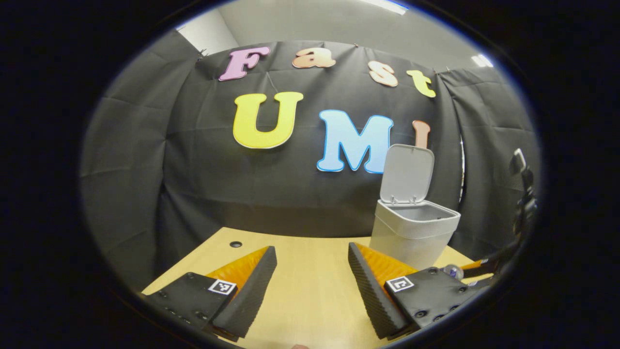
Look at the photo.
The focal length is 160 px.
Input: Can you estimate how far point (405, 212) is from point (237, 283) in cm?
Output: roughly 57.4cm
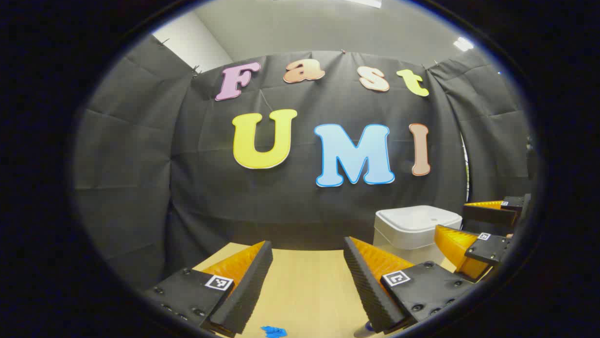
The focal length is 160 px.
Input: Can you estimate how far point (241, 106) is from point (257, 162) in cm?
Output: roughly 40.5cm
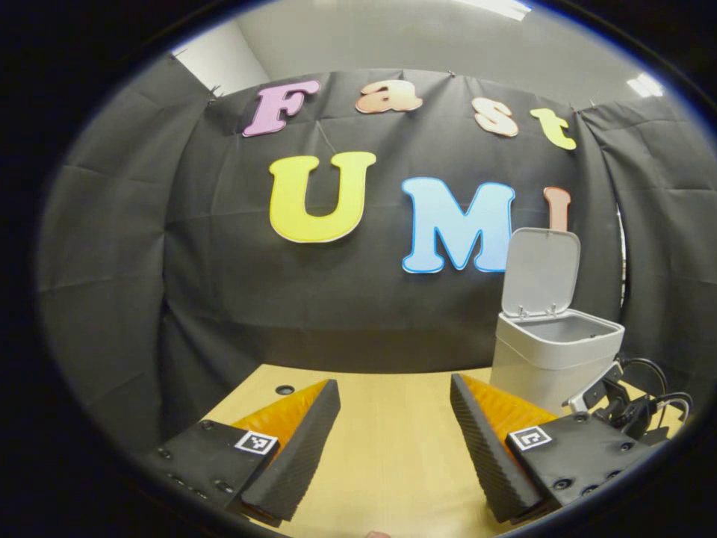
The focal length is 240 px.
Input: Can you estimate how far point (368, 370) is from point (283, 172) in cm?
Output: roughly 83.3cm
